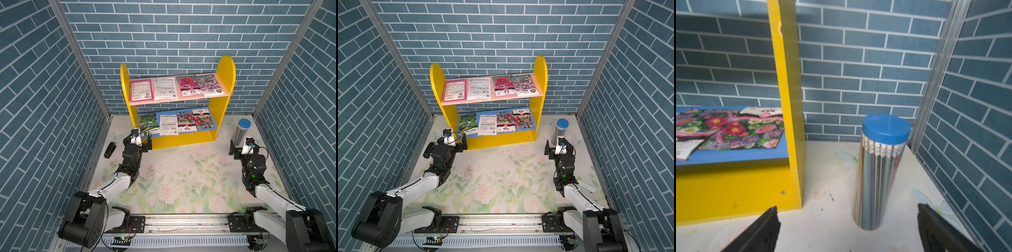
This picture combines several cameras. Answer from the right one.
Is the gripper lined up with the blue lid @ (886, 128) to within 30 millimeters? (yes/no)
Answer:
no
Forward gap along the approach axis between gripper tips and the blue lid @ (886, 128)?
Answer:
Depth-wise, along the approach, the blue lid @ (886, 128) lies in front of the fingers by 112 millimeters.
